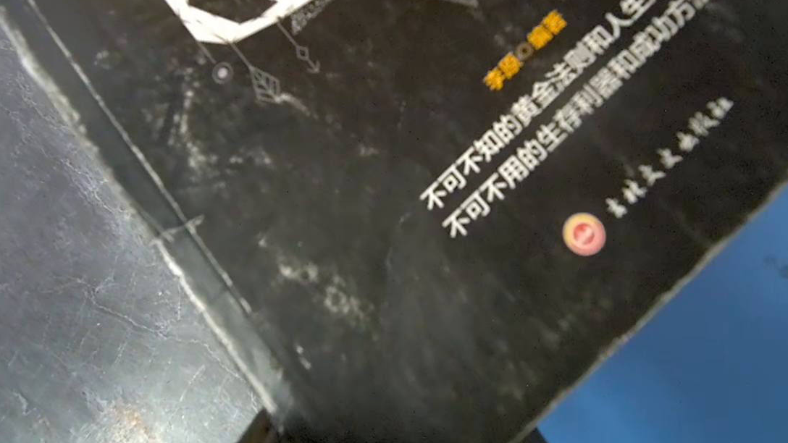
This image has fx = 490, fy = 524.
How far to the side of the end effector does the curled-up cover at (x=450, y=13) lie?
0.013m right.

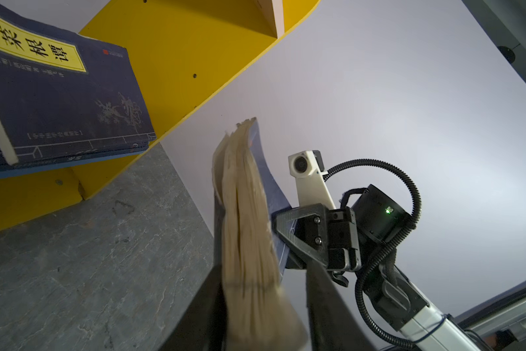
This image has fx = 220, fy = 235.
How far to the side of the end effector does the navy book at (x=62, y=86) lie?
0.196m left.

